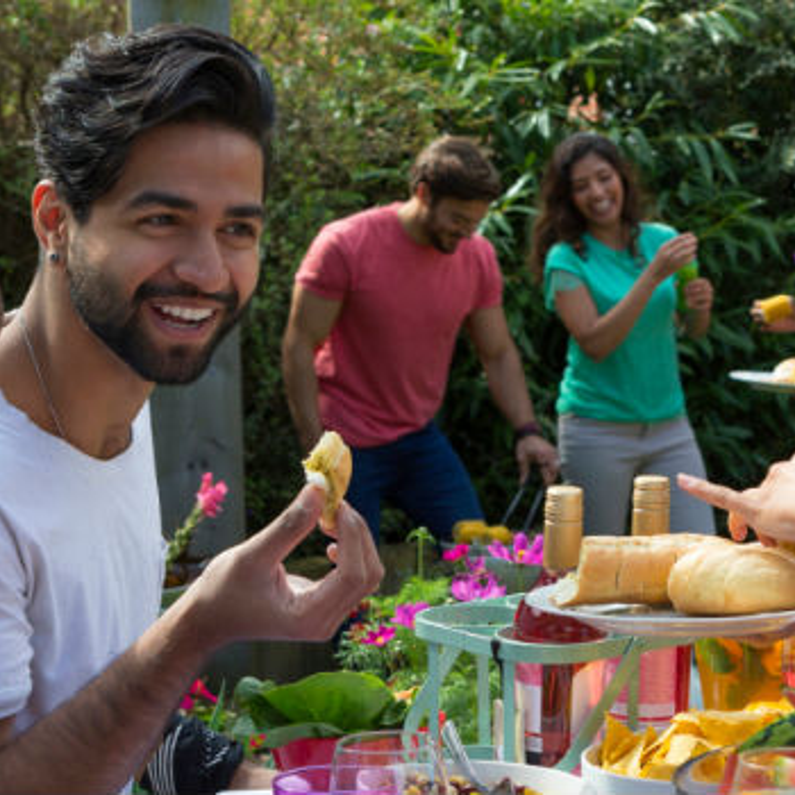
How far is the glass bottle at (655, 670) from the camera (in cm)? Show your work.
Edges: (663, 476), (652, 721)
Physical size: about 36.7 cm
Size in pixels = sqrt((663 - 652)^2 + (721 - 476)^2) = 245 px
Focal length: about 1720 px
Distance from the camera = focal length * physical size / size in pixels = 1720 * 36.7 / 245 = 257.6 cm
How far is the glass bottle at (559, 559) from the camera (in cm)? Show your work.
Edges: (582, 506), (519, 749)
Physical size: about 35.4 cm
Size in pixels = sqrt((582 - 519)^2 + (749 - 506)^2) = 251 px
Distance from the camera = focal length * physical size / size in pixels = 1720 * 35.4 / 251 = 242.6 cm
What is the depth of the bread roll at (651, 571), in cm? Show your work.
Edges: (581, 544), (726, 542)
Physical size: about 19.1 cm
Size in pixels = sqrt((726 - 581)^2 + (544 - 542)^2) = 145 px
Distance from the camera = focal length * physical size / size in pixels = 1720 * 19.1 / 145 = 226.6 cm
